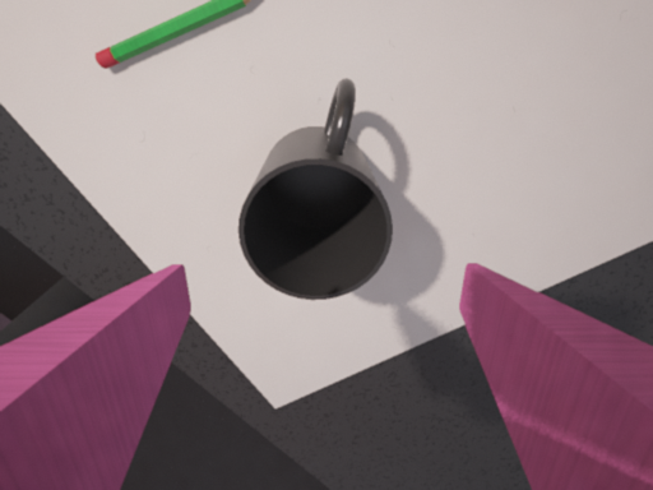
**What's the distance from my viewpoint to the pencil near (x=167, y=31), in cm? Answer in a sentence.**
The pencil near (x=167, y=31) sits 24.6 centimeters from the camera.

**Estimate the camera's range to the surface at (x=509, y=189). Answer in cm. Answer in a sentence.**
Relative to the camera, the surface at (x=509, y=189) sits at a depth of 30.7 centimeters.

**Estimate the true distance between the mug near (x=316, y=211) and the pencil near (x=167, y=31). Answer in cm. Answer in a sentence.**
The Euclidean distance from the mug near (x=316, y=211) to the pencil near (x=167, y=31) measures 15.7 centimeters.

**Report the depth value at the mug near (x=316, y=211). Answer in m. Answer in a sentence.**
The z-distance from the camera to the mug near (x=316, y=211) is 0.307 meters.

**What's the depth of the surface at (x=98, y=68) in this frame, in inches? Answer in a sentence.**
In camera coordinates, the surface at (x=98, y=68) has a depth of 10.4 inches.

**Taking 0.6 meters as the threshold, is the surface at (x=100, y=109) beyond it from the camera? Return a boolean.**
False

